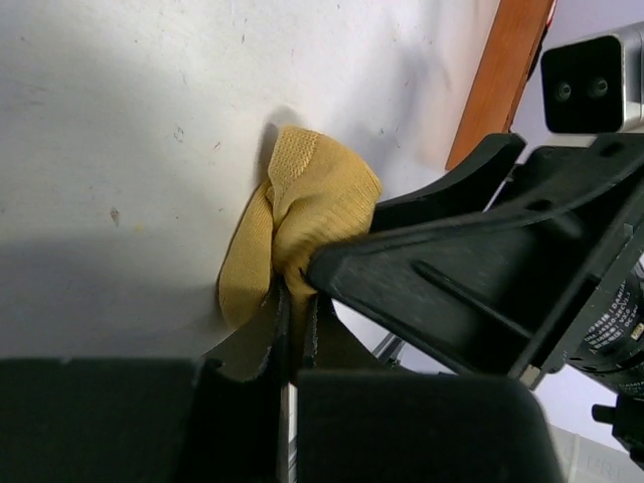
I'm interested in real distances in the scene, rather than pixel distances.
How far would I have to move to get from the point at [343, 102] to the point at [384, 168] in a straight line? approx 9.6 cm
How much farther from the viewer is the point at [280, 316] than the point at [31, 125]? Something like 4.2 cm.
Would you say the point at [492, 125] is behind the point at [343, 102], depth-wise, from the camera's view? yes
